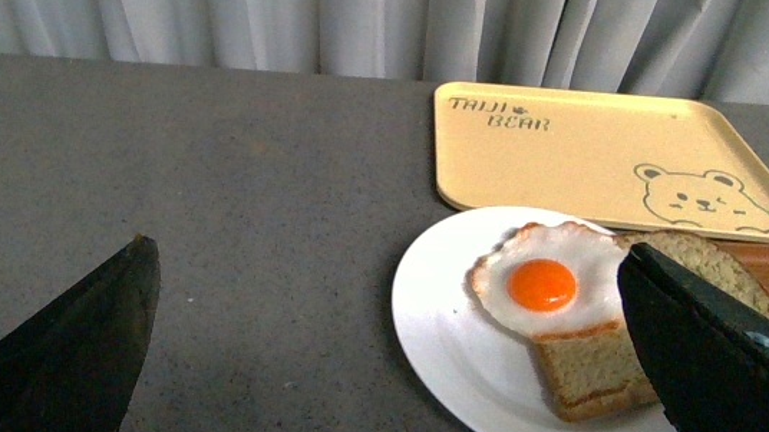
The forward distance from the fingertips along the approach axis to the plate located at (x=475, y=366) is 6.3 in.
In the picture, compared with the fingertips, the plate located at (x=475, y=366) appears lower.
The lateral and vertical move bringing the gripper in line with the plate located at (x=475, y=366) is 3.1 in to the right and 9.2 in down.
